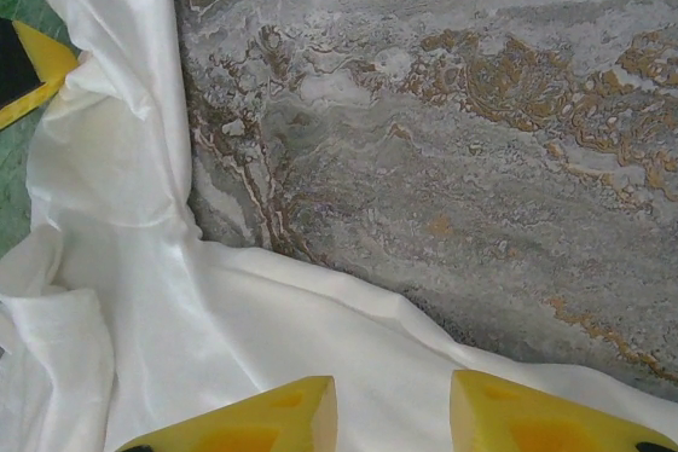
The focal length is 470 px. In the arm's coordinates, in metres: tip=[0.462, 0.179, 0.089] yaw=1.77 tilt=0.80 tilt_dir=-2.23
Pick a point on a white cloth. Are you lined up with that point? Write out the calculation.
White cloth: pixel (138, 325)
Spot straight below the gripper: (512, 349)
Offset right in the image ~ -0.200 m
Offset up in the image ~ 0.000 m
Image right, in the arm's axes = (cos(yaw), sin(yaw)) = (cos(1.77), sin(1.77)) = (-0.198, 0.980)
Image up, in the arm's axes = (-sin(yaw), cos(yaw)) = (-0.980, -0.198)
Move = offset right * image right + offset up * image up = -0.200 * (-0.198, 0.980) + 0.000 * (-0.980, -0.198) = (0.040, -0.196) m
Goal = tip + move = (0.462, 0.179) + (0.040, -0.196) = (0.502, -0.017) m
Distance to move = sqrt(0.040**2 + (-0.196)**2) = 0.200 m
Lined up (within 0.02 m)? 0.200 >= 0.02, so no
